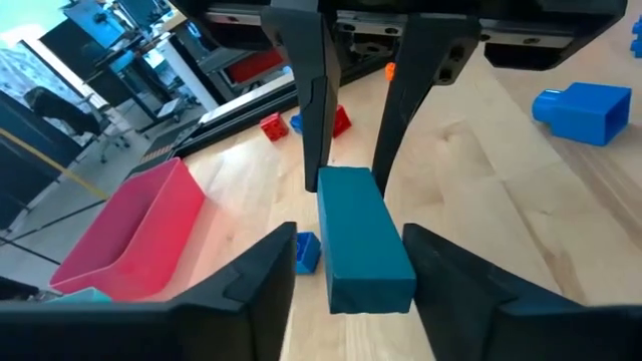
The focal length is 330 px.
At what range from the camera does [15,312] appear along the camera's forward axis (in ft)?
0.12

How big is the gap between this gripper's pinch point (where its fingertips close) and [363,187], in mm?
29

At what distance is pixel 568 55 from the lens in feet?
0.47

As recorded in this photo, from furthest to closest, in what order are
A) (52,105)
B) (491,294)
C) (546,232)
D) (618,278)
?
(52,105)
(546,232)
(618,278)
(491,294)

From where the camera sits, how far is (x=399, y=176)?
12.57 inches

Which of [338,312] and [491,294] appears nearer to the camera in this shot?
[491,294]

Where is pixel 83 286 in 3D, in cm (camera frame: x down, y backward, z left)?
(11.2, -35.0, 26.1)

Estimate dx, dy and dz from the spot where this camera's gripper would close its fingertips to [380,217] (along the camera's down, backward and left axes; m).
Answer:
(-0.008, -0.003, -0.010)

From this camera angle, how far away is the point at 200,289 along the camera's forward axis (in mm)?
63

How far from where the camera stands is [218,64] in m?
2.23

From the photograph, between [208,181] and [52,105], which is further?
[52,105]

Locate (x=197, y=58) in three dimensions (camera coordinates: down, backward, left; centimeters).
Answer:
(-84.9, -219.0, 85.8)

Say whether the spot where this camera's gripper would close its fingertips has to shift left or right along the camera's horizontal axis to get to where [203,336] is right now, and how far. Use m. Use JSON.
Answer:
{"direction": "left", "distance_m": 0.025}

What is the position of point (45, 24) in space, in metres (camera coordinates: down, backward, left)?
(-1.632, -3.296, 2.847)

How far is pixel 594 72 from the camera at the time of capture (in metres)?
0.29

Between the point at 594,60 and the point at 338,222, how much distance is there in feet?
1.13

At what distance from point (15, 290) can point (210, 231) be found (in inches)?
110.97

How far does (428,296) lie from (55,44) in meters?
4.36

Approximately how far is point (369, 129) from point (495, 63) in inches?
9.26

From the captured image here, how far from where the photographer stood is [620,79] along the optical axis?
0.904ft

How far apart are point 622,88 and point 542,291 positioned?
0.26 meters

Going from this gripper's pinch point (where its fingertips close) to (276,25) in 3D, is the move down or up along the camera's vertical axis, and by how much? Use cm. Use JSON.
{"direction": "up", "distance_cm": 8.6}

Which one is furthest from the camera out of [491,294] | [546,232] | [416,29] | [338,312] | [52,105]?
[52,105]

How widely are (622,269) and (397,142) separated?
0.16 meters

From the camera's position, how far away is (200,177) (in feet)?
1.79

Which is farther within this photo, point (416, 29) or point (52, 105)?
point (52, 105)

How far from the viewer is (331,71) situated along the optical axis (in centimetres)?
15.0
